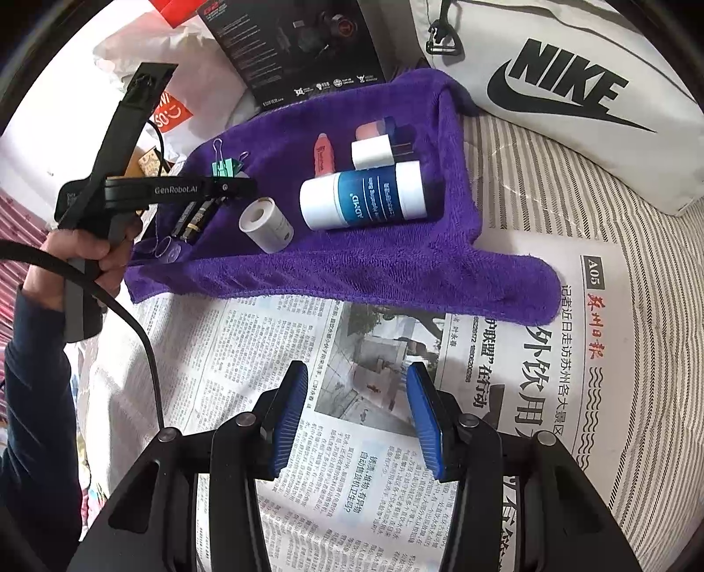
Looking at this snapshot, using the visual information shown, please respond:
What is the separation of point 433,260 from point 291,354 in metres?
0.101

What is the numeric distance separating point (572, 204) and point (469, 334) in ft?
0.421

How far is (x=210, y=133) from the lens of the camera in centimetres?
33.5

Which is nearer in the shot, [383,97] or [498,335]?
[498,335]

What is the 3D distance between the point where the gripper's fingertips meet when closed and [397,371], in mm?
21

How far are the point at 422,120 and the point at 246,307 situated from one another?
0.707ft

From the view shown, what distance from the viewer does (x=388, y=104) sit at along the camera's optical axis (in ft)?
0.692

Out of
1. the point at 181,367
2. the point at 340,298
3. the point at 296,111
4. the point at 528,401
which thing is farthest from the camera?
the point at 296,111

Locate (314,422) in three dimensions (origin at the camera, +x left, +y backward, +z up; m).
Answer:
(0.024, -0.137, -0.068)

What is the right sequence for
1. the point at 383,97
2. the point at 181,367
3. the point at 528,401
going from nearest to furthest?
the point at 528,401 < the point at 181,367 < the point at 383,97

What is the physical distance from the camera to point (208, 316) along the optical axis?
0.197m

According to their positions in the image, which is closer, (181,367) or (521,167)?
(521,167)

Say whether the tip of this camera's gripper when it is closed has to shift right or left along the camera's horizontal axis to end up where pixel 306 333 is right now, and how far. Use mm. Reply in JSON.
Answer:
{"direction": "left", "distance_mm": 33}

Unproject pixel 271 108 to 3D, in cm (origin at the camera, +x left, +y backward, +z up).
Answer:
(13.8, -33.9, 30.7)

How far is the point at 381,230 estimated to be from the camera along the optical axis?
6.63 inches

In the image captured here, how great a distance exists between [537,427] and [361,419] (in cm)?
9.0

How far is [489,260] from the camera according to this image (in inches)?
4.03

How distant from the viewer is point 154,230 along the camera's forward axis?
249 millimetres

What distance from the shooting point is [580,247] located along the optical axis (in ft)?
0.388

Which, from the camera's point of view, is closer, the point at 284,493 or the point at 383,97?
the point at 284,493

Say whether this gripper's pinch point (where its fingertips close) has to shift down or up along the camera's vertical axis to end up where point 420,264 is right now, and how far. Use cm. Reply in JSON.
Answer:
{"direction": "up", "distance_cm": 5.2}

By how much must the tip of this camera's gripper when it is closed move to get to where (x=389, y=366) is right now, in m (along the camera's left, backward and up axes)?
(-0.016, -0.009, 0.001)

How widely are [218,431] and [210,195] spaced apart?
162 millimetres

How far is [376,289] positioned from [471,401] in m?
0.075

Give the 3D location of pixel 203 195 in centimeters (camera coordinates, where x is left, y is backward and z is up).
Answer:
(10.9, -15.8, 7.3)

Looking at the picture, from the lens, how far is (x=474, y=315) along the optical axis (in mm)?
132

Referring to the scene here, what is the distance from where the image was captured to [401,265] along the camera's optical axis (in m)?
0.118
